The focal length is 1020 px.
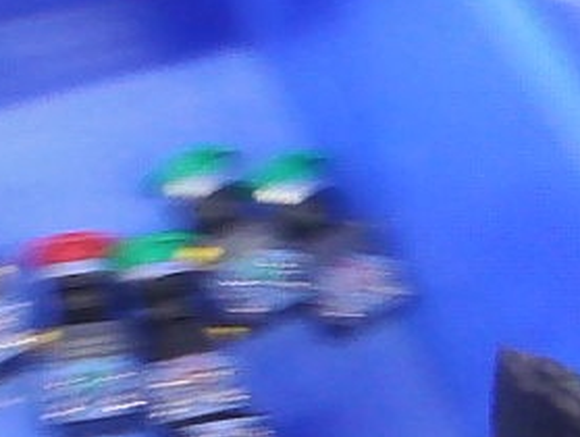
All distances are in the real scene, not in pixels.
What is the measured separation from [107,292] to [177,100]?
4.77 inches

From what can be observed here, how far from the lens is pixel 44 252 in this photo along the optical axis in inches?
15.80

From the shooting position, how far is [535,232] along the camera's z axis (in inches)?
13.54

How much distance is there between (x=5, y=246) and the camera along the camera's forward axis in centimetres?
42.5

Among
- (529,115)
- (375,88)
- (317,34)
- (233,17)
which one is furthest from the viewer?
(233,17)

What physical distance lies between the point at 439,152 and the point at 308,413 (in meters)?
0.120

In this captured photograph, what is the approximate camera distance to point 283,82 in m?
0.482

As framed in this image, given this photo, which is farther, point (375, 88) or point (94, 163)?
point (94, 163)

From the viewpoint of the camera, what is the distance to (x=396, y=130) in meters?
0.405

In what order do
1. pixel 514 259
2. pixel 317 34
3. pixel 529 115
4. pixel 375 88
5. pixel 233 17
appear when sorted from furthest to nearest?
pixel 233 17 > pixel 317 34 > pixel 375 88 > pixel 514 259 > pixel 529 115

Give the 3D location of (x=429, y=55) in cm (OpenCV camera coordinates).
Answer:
(4.9, -5.8, 36.8)

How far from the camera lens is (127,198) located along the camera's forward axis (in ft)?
1.471

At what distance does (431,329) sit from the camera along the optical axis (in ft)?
1.393

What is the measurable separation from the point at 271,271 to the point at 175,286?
4.0cm

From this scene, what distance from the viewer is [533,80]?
321 mm

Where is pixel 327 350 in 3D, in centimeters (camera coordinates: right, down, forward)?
(1.5, 5.6, 43.5)

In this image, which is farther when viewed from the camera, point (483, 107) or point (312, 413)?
point (312, 413)

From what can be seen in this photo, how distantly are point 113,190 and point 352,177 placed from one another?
0.106m

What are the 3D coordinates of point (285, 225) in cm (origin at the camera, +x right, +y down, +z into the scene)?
(-0.2, 0.3, 43.2)

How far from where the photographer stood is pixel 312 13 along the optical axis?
0.437m

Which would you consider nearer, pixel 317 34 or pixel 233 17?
pixel 317 34

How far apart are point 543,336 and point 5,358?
0.640ft

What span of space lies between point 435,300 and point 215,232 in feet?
0.305
